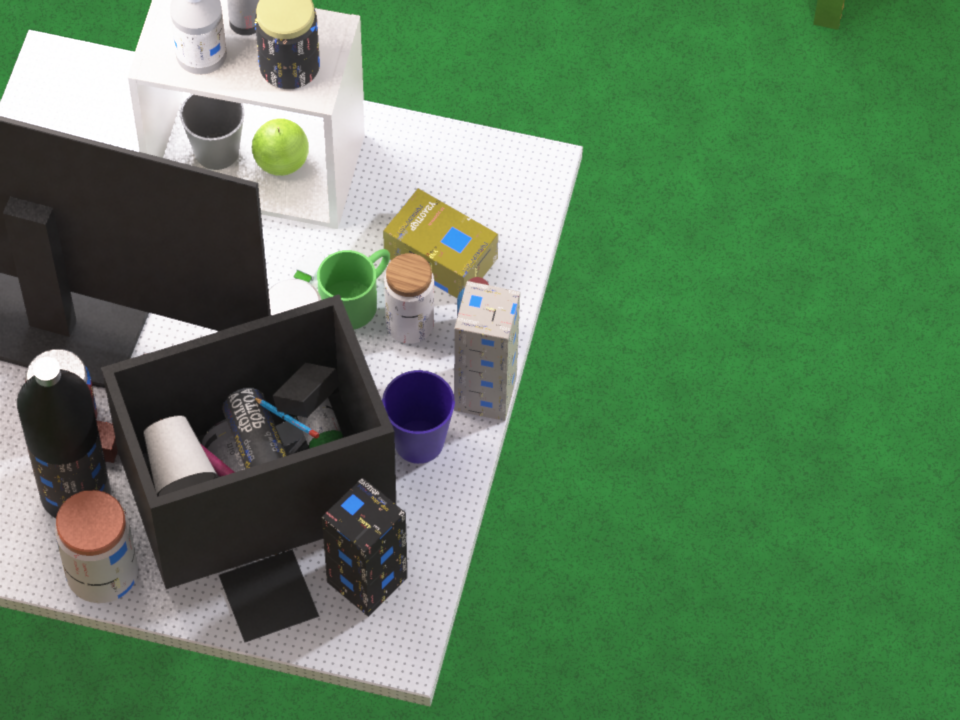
Exceeds 0.1 feet in width: the jar located at (409, 298)?
1. Yes
2. No
1
How far into the scene is the box located at (442, 241), counting from the camera?
1. 12.8 feet
2. 8.2 feet
3. 5.2 feet
4. 3.3 feet
1
Distance of the jar located at (409, 298) from the lens?
1. 12.4 feet
2. 7.9 feet
1
the depth at the plug located at (309, 265)?
1. 8.1 feet
2. 5.1 feet
3. 3.2 feet
4. 12.9 feet
4
